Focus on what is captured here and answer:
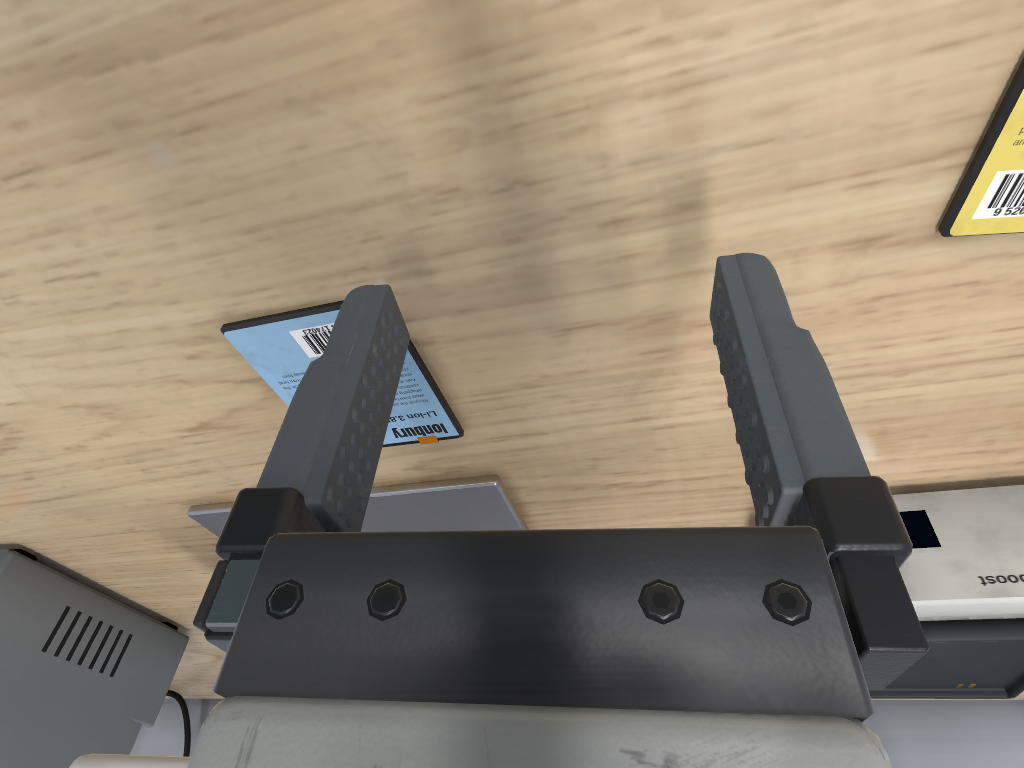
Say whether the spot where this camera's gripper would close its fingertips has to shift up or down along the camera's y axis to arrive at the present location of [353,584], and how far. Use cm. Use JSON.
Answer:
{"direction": "down", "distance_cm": 4.3}

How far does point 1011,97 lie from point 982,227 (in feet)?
0.111

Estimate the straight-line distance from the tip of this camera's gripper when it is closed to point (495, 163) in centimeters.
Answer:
4.4

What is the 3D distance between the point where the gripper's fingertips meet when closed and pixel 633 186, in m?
0.045

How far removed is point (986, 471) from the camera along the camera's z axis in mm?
233

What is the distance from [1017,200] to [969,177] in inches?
0.58

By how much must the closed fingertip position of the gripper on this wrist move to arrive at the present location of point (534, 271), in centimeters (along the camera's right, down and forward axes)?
(-0.2, -1.5, 4.4)

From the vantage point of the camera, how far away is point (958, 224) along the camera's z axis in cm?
14.8

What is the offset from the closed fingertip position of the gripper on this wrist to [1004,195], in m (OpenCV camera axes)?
(0.112, -0.027, 0.012)

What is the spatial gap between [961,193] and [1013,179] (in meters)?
0.010

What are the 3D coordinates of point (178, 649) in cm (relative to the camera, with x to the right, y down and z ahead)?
(-25.9, 20.7, 45.0)

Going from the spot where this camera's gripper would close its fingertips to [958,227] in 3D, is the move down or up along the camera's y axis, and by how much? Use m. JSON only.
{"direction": "up", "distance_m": 0.021}

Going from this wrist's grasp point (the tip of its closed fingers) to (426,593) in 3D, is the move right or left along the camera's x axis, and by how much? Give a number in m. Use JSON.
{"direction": "left", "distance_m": 0.019}

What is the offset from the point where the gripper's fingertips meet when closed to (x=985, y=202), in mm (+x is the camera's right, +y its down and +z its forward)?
(108, -26, 14)

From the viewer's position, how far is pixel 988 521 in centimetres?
22.5

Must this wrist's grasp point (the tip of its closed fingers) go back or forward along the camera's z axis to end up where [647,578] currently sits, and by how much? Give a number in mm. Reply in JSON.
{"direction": "back", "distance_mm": 64}

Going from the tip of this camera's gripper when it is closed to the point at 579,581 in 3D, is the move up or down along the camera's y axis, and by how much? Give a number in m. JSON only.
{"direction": "down", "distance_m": 0.041}

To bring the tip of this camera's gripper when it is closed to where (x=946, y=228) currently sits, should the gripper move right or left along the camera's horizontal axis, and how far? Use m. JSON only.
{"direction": "right", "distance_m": 0.104}

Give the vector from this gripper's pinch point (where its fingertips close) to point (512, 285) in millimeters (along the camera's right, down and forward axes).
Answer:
(-8, -11, 49)

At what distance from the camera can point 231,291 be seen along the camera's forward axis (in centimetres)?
18.8
